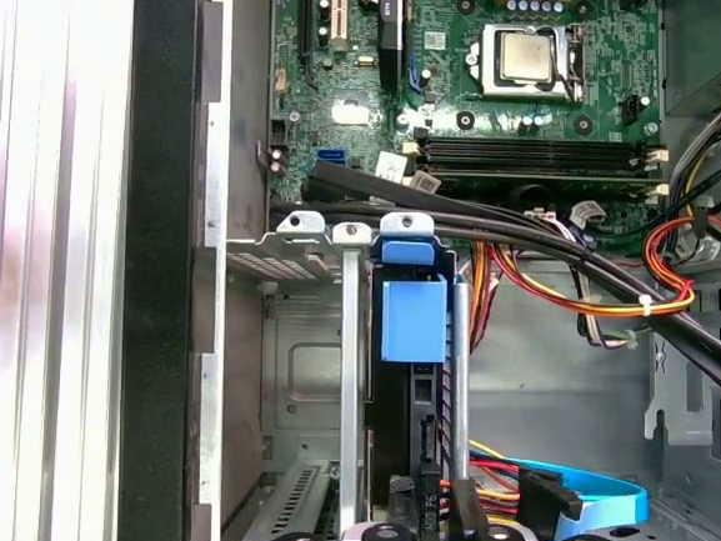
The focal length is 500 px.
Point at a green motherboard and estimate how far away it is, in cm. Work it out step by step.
Location: (334, 109)
Edges: (271, 99), (659, 99)
Size in the image = 659 - 271 = 388 px
Physical size ~ 24.4 cm
Depth = focal length * physical size / size in the image = 500 * 24.4 / 388 = 31.4 cm
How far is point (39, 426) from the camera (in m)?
0.31
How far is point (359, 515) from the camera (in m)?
0.16
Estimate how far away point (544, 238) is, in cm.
24.1
